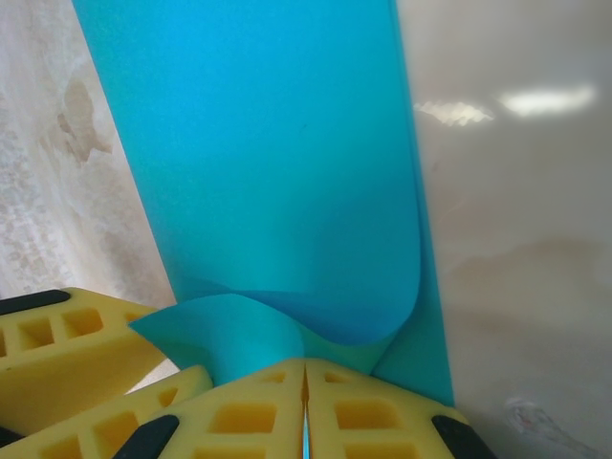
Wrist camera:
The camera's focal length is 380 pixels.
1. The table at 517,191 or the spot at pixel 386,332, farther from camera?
the spot at pixel 386,332
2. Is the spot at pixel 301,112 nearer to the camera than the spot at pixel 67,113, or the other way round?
The spot at pixel 301,112 is nearer the lens.
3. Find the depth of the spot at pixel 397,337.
Around 7.1 centimeters.
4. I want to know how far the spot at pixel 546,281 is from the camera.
Depth: 5.1 centimeters.
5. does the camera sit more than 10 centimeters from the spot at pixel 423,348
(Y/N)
N.
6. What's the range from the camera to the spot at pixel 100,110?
Around 12.4 centimeters.
